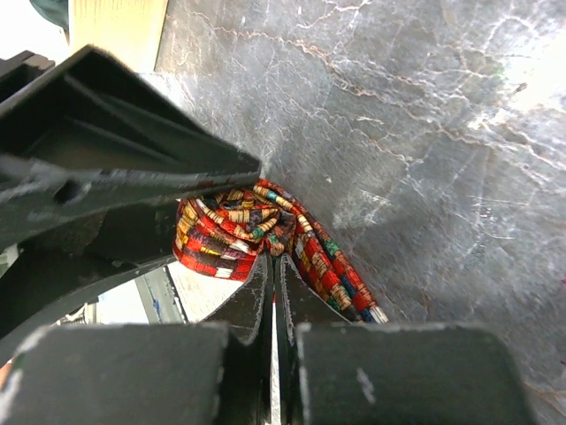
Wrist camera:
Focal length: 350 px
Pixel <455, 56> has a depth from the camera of 8.7 cm.
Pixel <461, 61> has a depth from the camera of 8.6 cm.
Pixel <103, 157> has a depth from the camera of 11.5 cm.
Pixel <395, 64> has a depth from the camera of 10.0 cm.
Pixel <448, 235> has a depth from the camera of 9.7 cm.
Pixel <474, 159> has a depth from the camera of 8.8 cm.
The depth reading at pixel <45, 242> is 14.0 cm.
